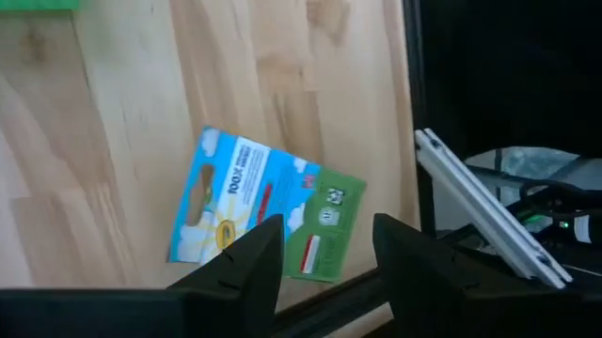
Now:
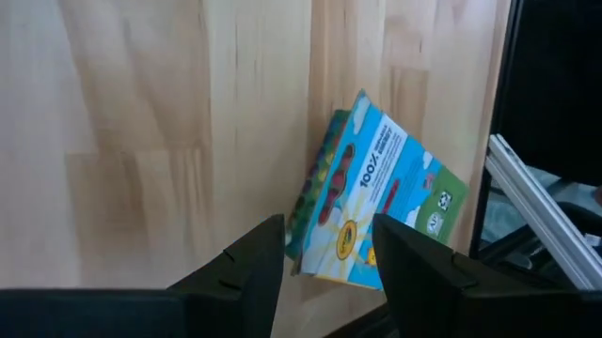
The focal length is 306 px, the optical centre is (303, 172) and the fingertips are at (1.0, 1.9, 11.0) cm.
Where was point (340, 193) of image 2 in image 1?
[208, 200]
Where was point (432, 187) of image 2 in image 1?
[315, 186]
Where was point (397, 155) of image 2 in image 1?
[262, 166]
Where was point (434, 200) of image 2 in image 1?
[321, 197]
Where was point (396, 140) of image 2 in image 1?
[258, 154]
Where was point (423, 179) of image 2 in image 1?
[301, 181]
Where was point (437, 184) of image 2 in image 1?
[321, 183]
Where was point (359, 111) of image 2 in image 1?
[208, 139]
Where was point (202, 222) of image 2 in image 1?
[119, 233]
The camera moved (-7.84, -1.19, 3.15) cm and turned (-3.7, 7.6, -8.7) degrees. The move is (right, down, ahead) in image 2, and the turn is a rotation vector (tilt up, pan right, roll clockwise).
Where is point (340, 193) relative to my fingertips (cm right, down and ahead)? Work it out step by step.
In image 1: (208, 200)
Lens distortion: small
Without the rotation = (208, 200) rotated by (3.7, -7.6, 8.7) degrees = (160, 163)
Shift in x = 160 − 340 = -180 px
Pixels from centre = 160 − 303 = -143 px
Depth = (focal length × move right − pixels from centre × move ahead) ÷ shift = (306 × (-7.84) − (-143) × 3.15) ÷ (-180) = (-2399.04 − (-450.45)) ÷ (-180) = -1948.59 ÷ (-180) = 10.8 cm
Right of the camera = (x − centre x) × depth ÷ focal length = (340 − 303) × 10.8 ÷ 306 = 1.3 cm
Down from the camera = (y − centre y) × depth ÷ focal length = (193 − 172) × 10.8 ÷ 306 = 0.7 cm
Offset = (right, down, depth) − fingertips = (1.3, 0.7, 10.8) − (1.0, 1.9, 11.0) = (0.3, -1.2, -0.2) cm
Between the fingers? maybe
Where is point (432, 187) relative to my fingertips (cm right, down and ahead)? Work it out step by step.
In image 1: (315, 186)
Lens distortion: small
Without the rotation = (315, 186) rotated by (3.7, -7.6, 8.7) degrees = (274, 165)
Shift in x = 274 − 432 = -158 px
Pixels from centre = 274 − 303 = -29 px
Depth = (focal length × move right − pixels from centre × move ahead) ÷ shift = (306 × (-7.84) − (-29) × 3.15) ÷ (-158) = (-2399.04 − (-91.35)) ÷ (-158) = -2307.69 ÷ (-158) = 14.6 cm
Right of the camera = (x − centre x) × depth ÷ focal length = (432 − 303) × 14.6 ÷ 306 = 6.2 cm
Down from the camera = (y − centre y) × depth ÷ focal length = (187 − 172) × 14.6 ÷ 306 = 0.7 cm
Offset = (right, down, depth) − fingertips = (6.2, 0.7, 14.6) − (1.0, 1.9, 11.0) = (5.2, -1.2, 3.6) cm
Between the fingers? no
